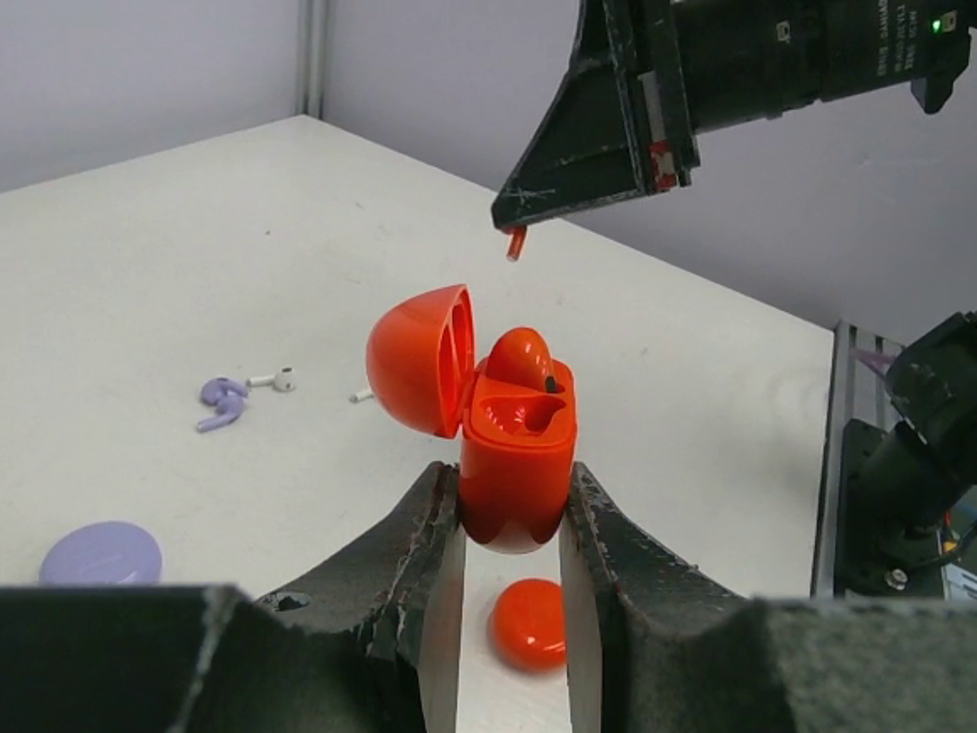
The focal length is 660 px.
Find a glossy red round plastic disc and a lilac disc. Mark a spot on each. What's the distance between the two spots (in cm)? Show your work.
Glossy red round plastic disc: pixel (530, 615), depth ~ 33.4 cm
Lilac disc: pixel (102, 553), depth ~ 30.8 cm
Gap in the image plane ~ 20.6 cm
Depth gap = 33.4 - 30.8 = 2.6 cm
Straight-line distance = sqrt(gap in the image plane**2 + depth gap**2) = sqrt(20.6**2 + 2.6**2) = 20.8 cm
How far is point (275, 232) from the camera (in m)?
0.604
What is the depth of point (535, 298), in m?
0.620
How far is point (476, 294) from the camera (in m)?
0.598
